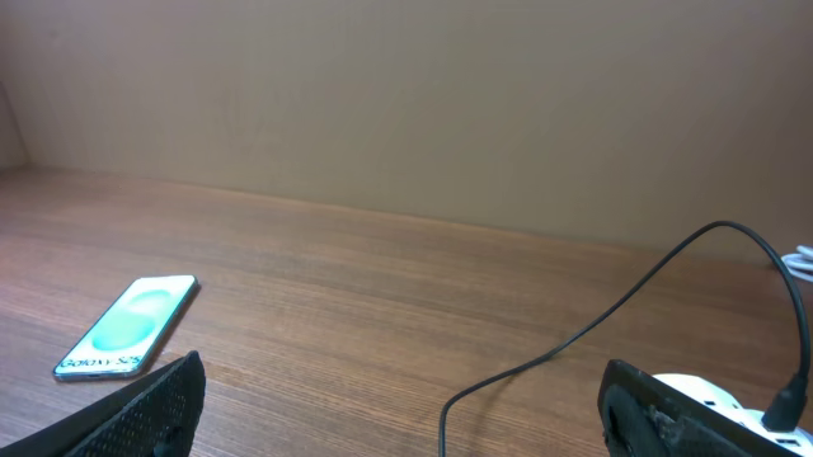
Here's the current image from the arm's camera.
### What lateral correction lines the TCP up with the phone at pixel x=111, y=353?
Left by 0.251 m

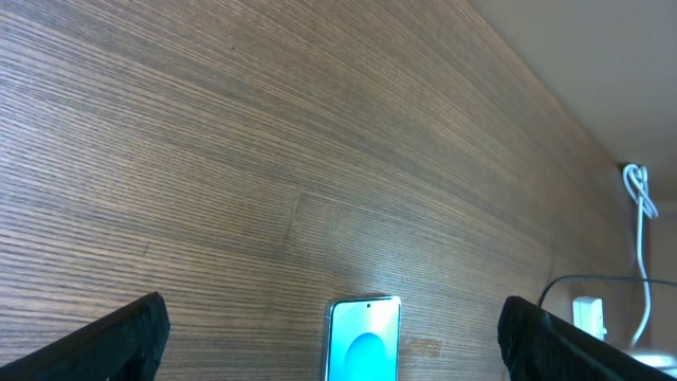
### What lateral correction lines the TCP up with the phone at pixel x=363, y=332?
Right by 0.019 m

